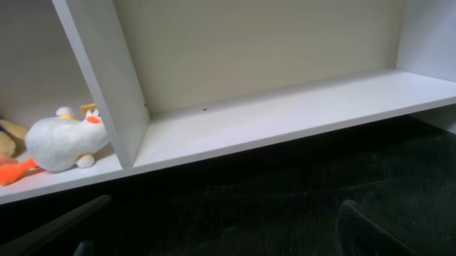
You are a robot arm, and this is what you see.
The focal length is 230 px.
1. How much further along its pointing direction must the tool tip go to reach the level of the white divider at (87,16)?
About 0.225 m.
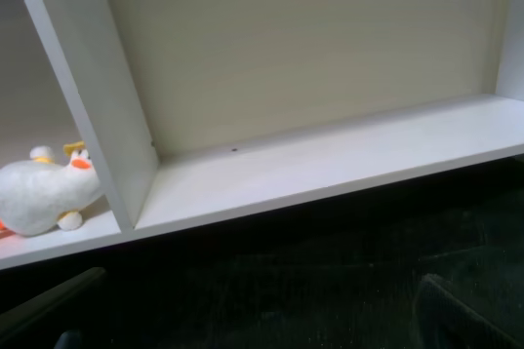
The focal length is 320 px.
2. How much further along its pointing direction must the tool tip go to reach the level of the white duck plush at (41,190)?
About 0.188 m.
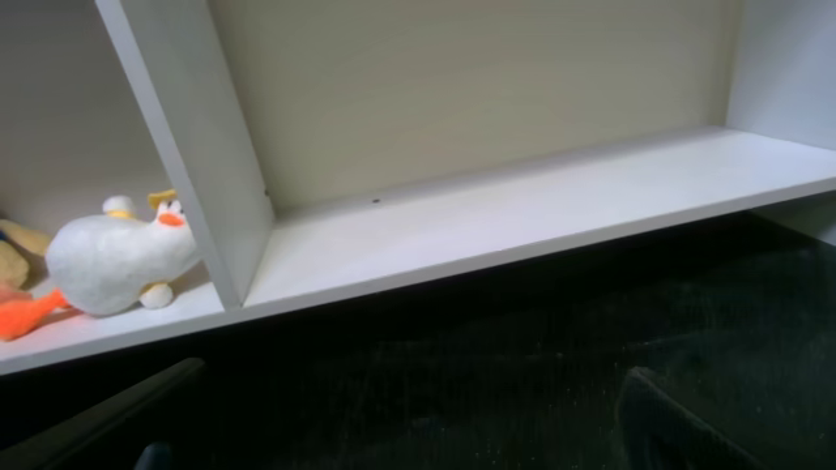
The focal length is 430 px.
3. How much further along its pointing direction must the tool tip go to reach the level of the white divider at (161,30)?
About 0.225 m.
